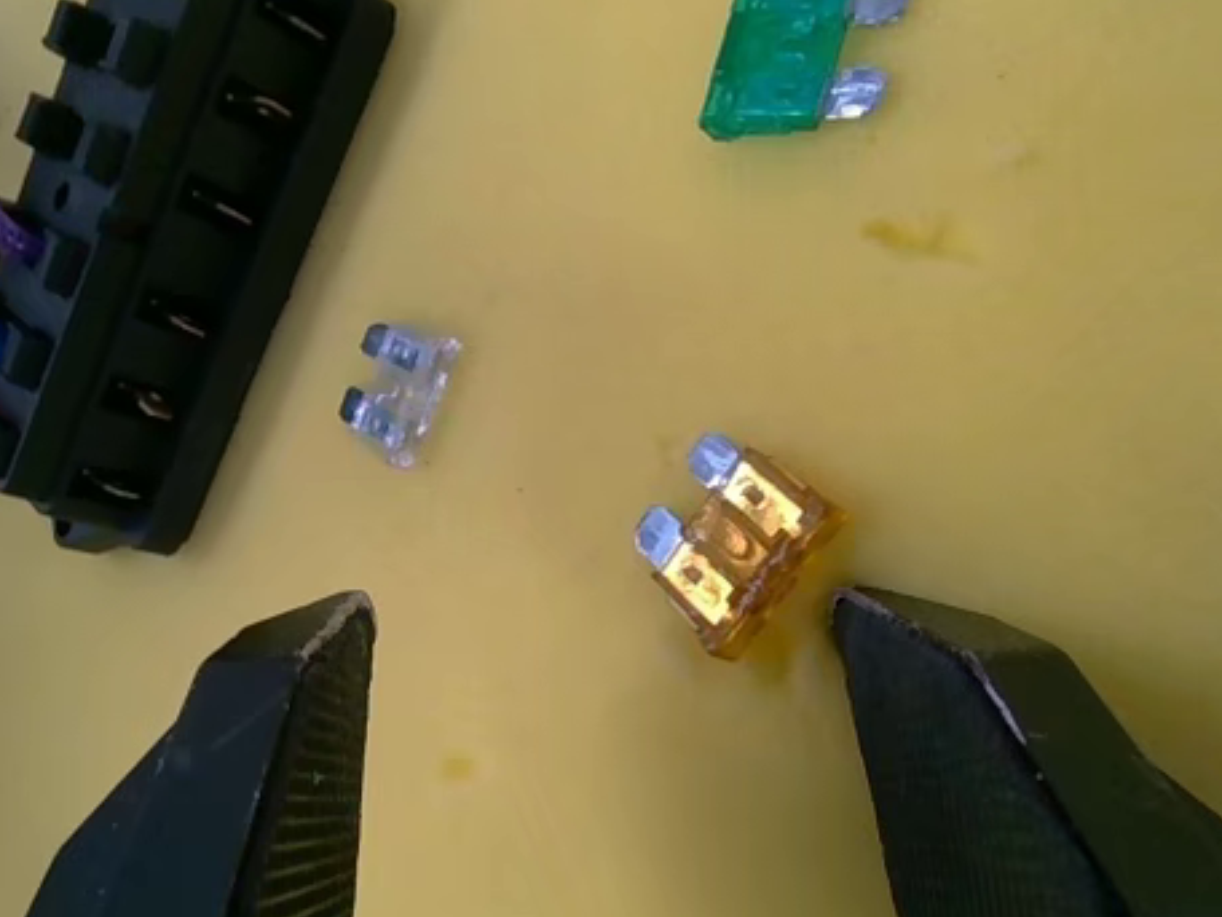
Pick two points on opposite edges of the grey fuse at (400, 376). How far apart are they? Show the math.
Physical size ≈ 1.6 cm
Opposite edges: (378, 446), (416, 331)
Size in pixels = √((416 - 378)² + (446 - 331)²) = 121 px
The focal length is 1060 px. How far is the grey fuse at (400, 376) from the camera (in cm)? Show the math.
Distance = focal length × physical size / size in pixels = 1060 × 1.6 / 121 = 14.0 cm
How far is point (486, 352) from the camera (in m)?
0.135
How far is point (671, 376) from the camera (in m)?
0.115
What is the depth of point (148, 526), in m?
0.171
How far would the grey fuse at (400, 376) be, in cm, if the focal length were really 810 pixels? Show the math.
Distance = focal length × physical size / size in pixels = 810 × 1.6 / 121 = 10.7 cm
